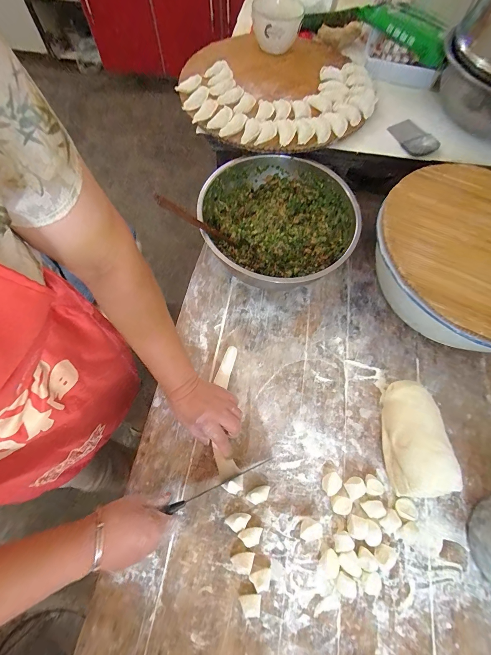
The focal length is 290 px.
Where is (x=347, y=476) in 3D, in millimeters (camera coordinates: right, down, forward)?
(166, 244, 463)

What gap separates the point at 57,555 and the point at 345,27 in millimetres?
1169

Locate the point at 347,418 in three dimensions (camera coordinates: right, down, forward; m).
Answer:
(0.180, 0.161, 0.503)

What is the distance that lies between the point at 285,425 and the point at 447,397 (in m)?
0.30

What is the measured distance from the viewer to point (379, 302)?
0.60 m

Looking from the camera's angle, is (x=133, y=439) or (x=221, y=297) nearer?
(x=221, y=297)

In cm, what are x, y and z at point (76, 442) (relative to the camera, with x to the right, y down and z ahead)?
(-28.2, 19.2, 47.8)

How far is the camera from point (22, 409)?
13.63 inches

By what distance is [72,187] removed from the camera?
9.61 inches

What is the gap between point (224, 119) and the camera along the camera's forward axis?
597mm

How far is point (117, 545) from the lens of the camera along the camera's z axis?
0.34 metres

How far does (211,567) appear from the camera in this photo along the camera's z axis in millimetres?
417

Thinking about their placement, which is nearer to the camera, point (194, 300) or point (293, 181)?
point (194, 300)

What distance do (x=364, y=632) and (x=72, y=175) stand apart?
0.65 metres

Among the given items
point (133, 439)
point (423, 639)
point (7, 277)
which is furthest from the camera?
point (133, 439)

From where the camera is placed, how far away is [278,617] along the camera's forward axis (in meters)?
0.40

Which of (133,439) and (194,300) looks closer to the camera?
(194,300)

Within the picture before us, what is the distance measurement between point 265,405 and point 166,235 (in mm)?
1329

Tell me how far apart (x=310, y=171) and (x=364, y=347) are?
0.38m

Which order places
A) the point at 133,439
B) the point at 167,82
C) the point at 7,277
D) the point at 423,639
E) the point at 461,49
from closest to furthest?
the point at 7,277
the point at 423,639
the point at 461,49
the point at 133,439
the point at 167,82

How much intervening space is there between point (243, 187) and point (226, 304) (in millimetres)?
273

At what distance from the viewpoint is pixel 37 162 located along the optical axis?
210 millimetres

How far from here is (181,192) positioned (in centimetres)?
171.9
